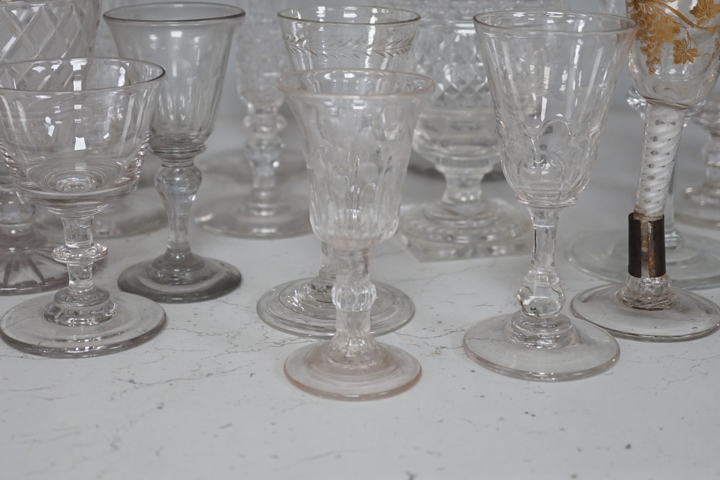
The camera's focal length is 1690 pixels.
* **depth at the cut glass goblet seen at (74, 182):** 61.1 centimetres.
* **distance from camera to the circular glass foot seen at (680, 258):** 70.9 centimetres.
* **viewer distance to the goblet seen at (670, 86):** 62.0 centimetres.
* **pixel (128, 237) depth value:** 74.7 centimetres.
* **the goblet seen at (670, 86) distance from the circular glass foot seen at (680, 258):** 11.5 centimetres.
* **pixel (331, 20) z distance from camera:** 65.5 centimetres.
